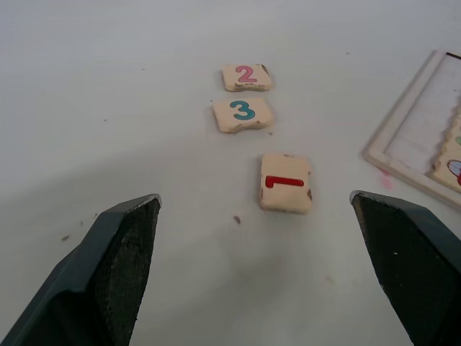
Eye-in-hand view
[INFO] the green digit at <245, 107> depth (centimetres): 19.0
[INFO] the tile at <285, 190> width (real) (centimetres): 2.6
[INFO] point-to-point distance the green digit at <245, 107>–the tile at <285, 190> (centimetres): 6.7
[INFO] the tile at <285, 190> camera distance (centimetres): 15.4
